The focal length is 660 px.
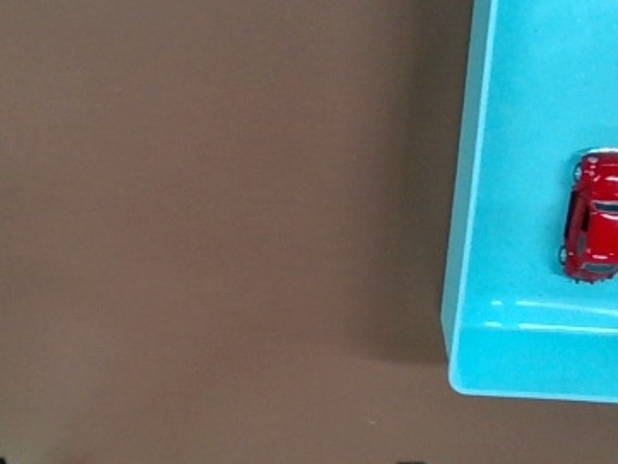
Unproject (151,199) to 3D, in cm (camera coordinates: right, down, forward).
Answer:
(-13.6, -2.8, 56.3)

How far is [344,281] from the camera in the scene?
0.580m

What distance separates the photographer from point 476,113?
464mm

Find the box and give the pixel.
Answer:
(473, 252)

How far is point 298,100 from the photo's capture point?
1.759 ft

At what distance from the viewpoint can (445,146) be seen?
54.5cm

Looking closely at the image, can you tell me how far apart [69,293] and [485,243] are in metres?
0.370

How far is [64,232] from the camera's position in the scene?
1.881 ft

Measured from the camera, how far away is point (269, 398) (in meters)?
0.615

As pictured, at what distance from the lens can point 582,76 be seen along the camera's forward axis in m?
0.529

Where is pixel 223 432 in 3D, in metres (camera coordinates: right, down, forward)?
(-0.082, 0.192, 0.628)

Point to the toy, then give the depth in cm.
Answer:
(600, 213), 52.5 cm

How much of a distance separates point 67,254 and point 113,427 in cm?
18.0

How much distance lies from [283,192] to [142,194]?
121 mm

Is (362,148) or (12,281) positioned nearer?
(362,148)

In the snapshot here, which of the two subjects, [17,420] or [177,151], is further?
[17,420]

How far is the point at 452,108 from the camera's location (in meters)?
0.536

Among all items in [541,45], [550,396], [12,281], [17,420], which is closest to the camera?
[550,396]

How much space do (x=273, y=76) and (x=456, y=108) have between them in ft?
0.483
